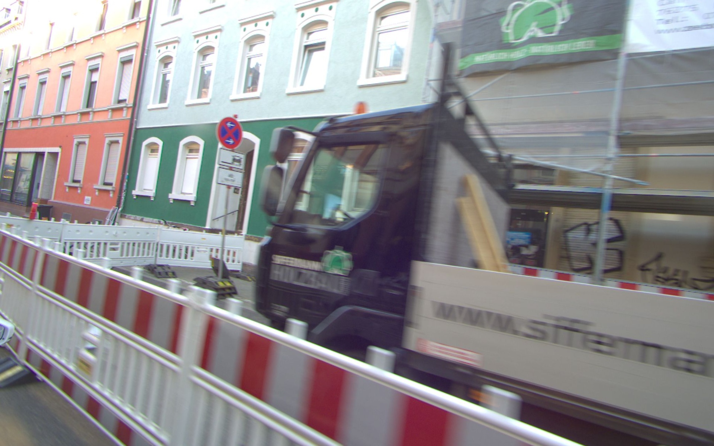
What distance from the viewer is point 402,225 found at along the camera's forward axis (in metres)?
2.49

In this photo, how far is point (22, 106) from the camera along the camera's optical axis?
20624 millimetres

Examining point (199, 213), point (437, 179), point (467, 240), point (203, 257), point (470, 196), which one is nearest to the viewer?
point (437, 179)

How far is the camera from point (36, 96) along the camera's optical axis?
65.0 feet

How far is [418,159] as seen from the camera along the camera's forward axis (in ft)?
8.27

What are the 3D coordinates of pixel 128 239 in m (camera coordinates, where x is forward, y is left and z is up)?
(8.73, 5.49, -0.15)

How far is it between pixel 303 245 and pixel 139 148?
1392 cm

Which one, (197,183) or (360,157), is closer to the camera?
(360,157)

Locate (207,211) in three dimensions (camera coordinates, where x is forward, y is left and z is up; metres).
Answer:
(11.59, 4.78, 0.66)

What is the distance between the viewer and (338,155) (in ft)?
10.5

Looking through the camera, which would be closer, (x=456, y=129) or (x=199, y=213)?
(x=456, y=129)

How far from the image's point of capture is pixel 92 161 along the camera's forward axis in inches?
622

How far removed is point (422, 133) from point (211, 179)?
34.4 ft

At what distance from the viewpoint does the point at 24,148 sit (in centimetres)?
1993

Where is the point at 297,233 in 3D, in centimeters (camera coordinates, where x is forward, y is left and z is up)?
(293, 49, -1)

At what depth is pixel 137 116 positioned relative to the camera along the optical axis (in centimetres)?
1410

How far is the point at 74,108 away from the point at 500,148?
2067 cm

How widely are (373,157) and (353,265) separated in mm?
1248

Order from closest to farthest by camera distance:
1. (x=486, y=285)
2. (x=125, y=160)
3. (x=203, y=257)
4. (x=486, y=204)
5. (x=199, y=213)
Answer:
(x=486, y=285) → (x=486, y=204) → (x=203, y=257) → (x=199, y=213) → (x=125, y=160)

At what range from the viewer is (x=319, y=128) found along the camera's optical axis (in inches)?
126

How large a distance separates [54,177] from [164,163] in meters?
10.2

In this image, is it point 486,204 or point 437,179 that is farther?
point 486,204

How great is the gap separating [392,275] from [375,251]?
0.27 metres
